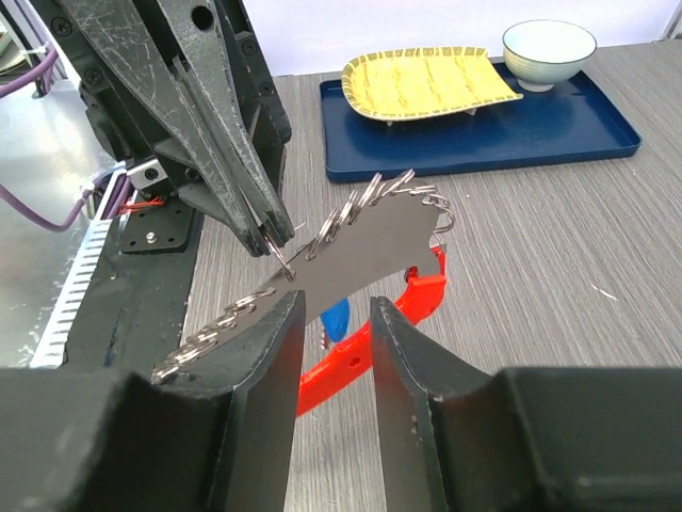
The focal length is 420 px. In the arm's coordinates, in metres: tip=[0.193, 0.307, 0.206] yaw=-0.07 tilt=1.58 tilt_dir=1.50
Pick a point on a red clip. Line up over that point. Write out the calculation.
Red clip: pixel (348, 360)
Going straight down, the gripper lands at: (341, 384)
Error right in the image: about 0.004 m
Error up in the image: about 0.007 m
Image right, in the arm's axes = (cos(yaw), sin(yaw)) = (cos(-0.07), sin(-0.07)) = (0.998, -0.070)
Image up, in the arm's axes = (-sin(yaw), cos(yaw)) = (0.070, 0.998)
Move = error right * image right + error up * image up = 0.004 * (0.998, -0.070) + 0.007 * (0.070, 0.998) = (0.004, 0.007) m
Goal = tip + move = (0.193, 0.307) + (0.004, 0.007) = (0.197, 0.314) m
Distance to move = sqrt(0.004^2 + 0.007^2) = 0.008 m
Lined up already (within 0.02 m)? 0.008 < 0.02, so yes
